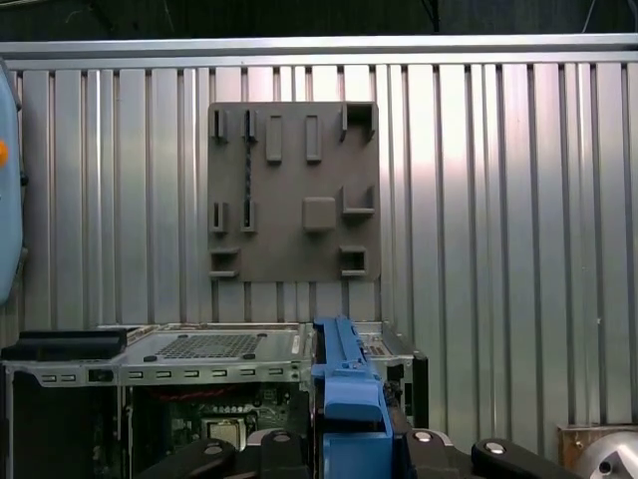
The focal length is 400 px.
Estimate how far point (621, 246) lies from point (151, 87) in the physical scene. Answer: Measured in 3D, the distance from point (151, 87) to point (621, 246) is 24.3 inches.
Give an estimate of the distance between point (394, 246) and point (588, 76). Answer: Point (394, 246) and point (588, 76) sit about 12.8 inches from each other.
how far away is point (151, 87) from the camera in this shot Answer: Point (151, 87) lies at roughly 19.1 inches from the camera.
